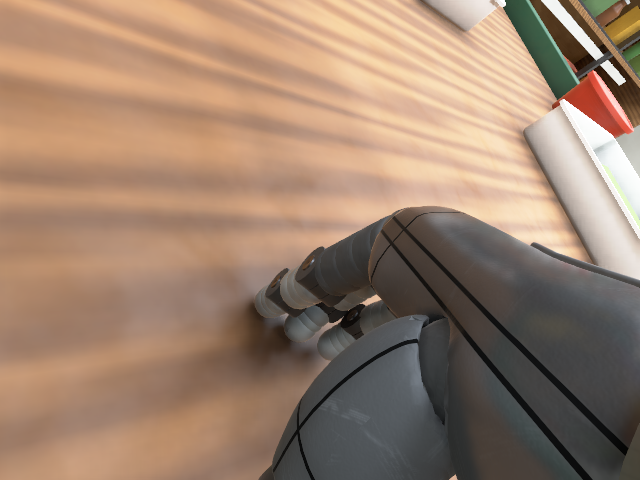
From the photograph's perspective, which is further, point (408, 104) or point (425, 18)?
point (425, 18)

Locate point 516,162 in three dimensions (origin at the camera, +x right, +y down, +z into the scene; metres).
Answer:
(0.200, -0.079, 0.522)

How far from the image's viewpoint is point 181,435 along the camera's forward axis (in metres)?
0.143

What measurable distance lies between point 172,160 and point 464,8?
51.2 cm

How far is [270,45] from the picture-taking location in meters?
0.282

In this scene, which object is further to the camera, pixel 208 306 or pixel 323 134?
pixel 323 134

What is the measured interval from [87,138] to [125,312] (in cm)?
6.1

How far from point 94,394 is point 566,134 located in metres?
0.560

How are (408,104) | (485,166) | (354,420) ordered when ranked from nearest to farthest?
(354,420) < (408,104) < (485,166)

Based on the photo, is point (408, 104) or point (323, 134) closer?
point (323, 134)

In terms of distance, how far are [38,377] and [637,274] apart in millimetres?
546

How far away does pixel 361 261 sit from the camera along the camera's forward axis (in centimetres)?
13.0

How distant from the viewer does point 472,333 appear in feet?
0.228

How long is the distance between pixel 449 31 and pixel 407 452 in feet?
1.954

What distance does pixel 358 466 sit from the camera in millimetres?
76

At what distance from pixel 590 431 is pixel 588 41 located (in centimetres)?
349.4

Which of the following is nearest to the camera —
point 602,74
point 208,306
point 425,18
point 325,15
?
point 208,306

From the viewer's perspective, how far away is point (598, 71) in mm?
4631

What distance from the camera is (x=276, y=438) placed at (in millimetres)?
164

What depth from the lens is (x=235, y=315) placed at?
17.6 centimetres

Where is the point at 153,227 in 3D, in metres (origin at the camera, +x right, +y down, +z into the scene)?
(-0.055, -0.004, 0.169)

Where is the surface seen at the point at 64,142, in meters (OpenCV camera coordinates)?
(-0.080, -0.031, 0.161)

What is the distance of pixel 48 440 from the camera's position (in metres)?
0.120
